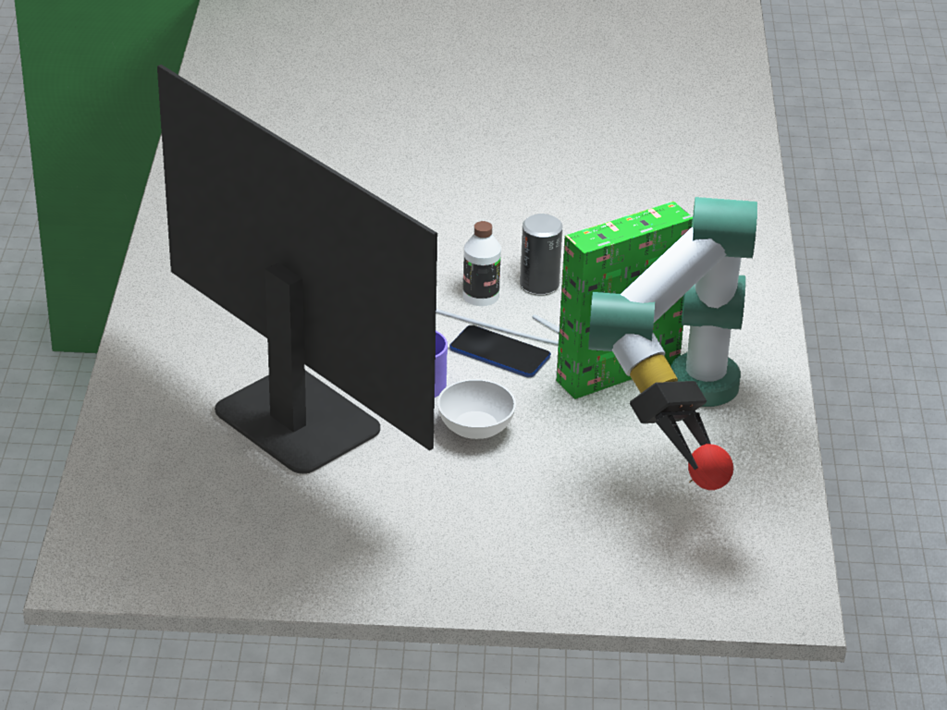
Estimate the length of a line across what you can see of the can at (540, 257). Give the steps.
Real span ~ 13.3 cm
Opposite edges: (539, 294), (543, 214)
Apparent span = sqrt((543 - 539)**2 + (294 - 214)**2) = 80 px
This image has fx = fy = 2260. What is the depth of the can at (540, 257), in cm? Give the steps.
Distance = focal length * real span / apparent span = 2260 * 13.3 / 80 = 375.7 cm
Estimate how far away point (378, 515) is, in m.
3.258
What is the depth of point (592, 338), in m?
3.220
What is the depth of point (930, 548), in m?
4.623
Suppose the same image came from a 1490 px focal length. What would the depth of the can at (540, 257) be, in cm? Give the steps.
Distance = focal length * real span / apparent span = 1490 * 13.3 / 80 = 247.7 cm
